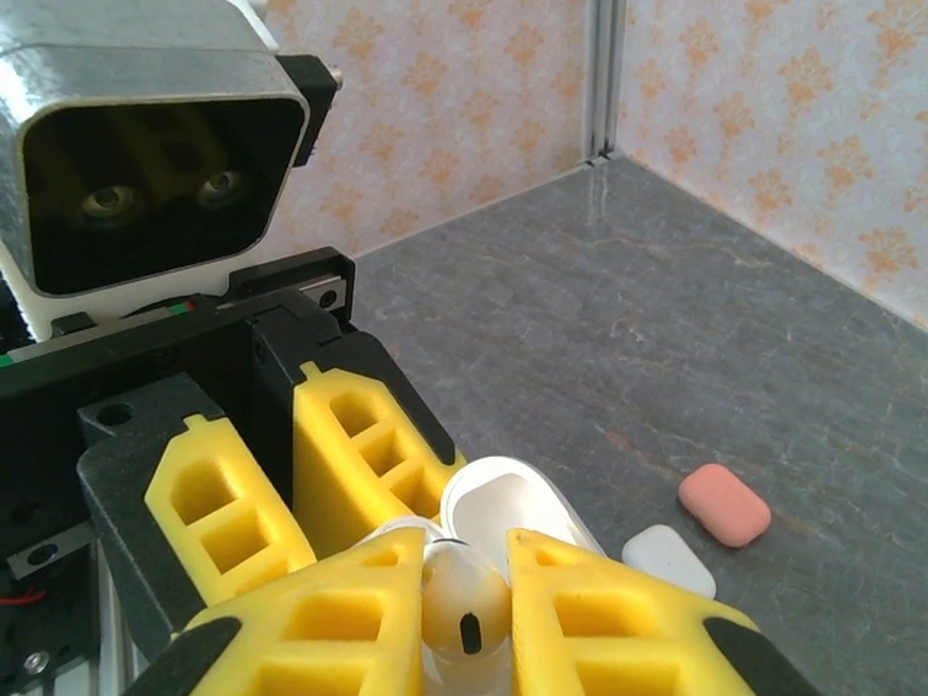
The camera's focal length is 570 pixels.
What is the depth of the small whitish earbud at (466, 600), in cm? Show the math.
Real size ≈ 1.6 cm
Edge pixels: (466, 545), (466, 660)
Apparent size = 660 - 545 = 115 px
Distance from the camera = focal length · real size / apparent size = 570 · 1.6 / 115 = 7.9 cm
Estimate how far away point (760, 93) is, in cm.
60.5
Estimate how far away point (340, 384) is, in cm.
12.8
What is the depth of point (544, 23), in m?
0.721
